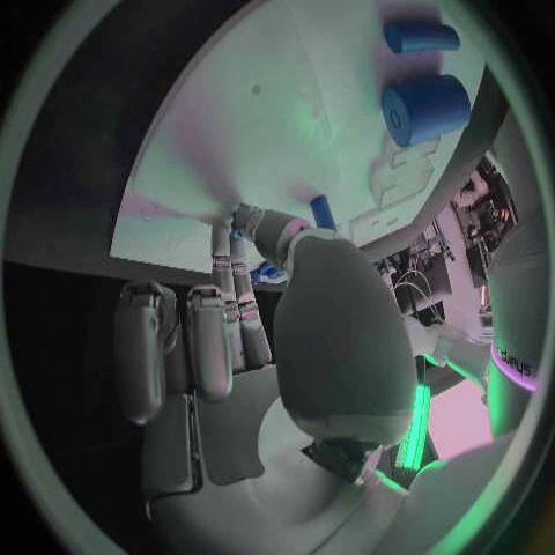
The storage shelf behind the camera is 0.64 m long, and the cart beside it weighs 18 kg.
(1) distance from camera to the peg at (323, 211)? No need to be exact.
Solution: It's about 13 cm away.
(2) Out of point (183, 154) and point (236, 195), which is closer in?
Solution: Going with point (183, 154).
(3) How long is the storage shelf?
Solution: 0.64 m
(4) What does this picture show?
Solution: A fisheye view of a grey robotic hand with jointed fingers reaching toward a pale board that has blue cylindrical pieces on it, with a glowing green strip and cluttered equipment off to the right.
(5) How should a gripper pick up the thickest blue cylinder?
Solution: Grip it around its curved sides.
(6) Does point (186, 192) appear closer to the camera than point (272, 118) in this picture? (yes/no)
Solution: No.
